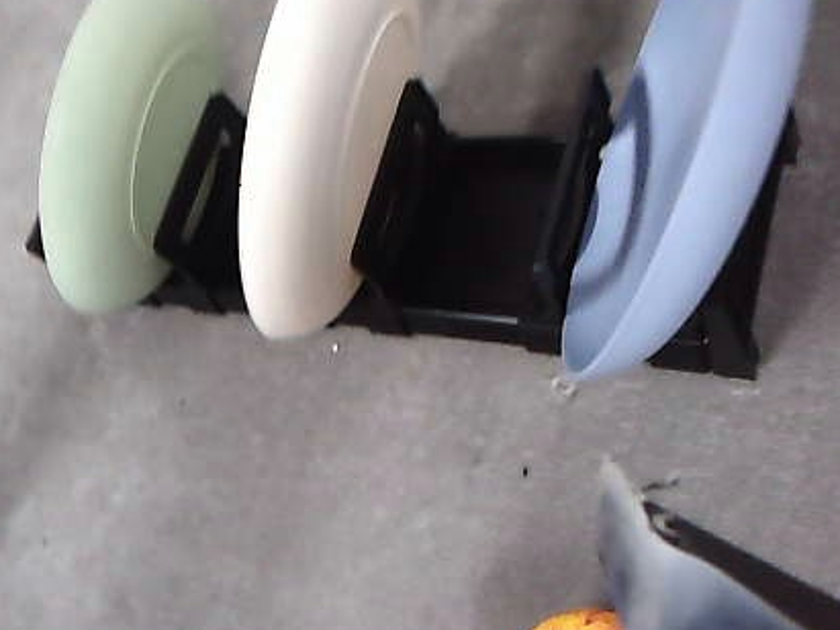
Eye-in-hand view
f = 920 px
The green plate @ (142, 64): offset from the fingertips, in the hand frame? 7.0 cm left, 3.0 cm up and 34.9 cm forward.
